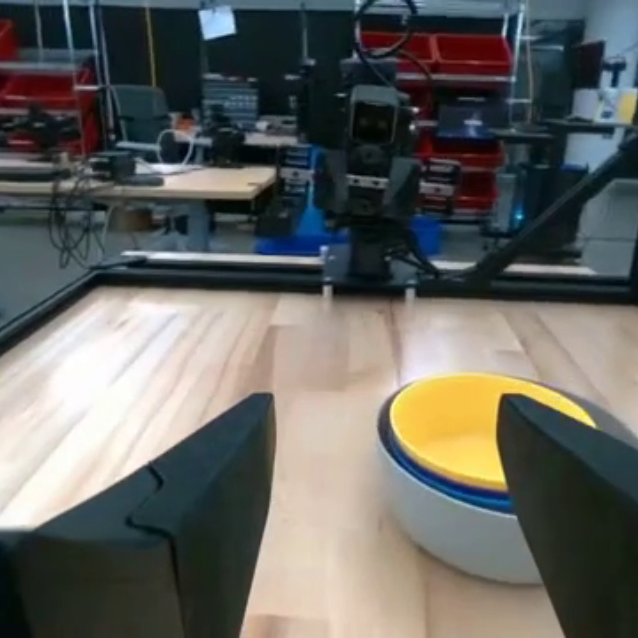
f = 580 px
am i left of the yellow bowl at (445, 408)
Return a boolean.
true
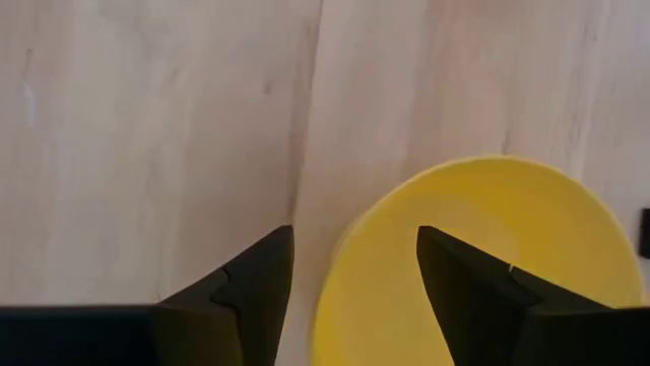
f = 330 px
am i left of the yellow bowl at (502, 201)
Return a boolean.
true
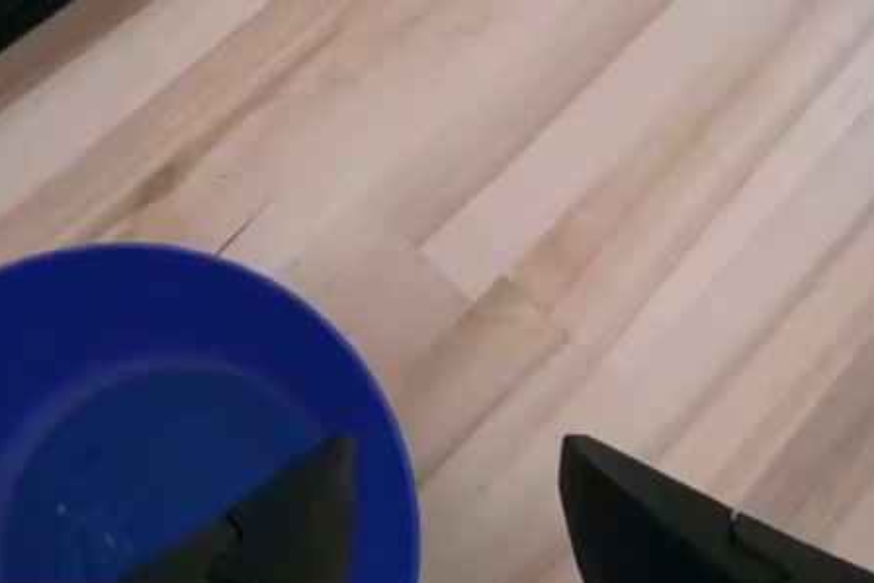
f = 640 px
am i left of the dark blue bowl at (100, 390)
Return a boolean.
false
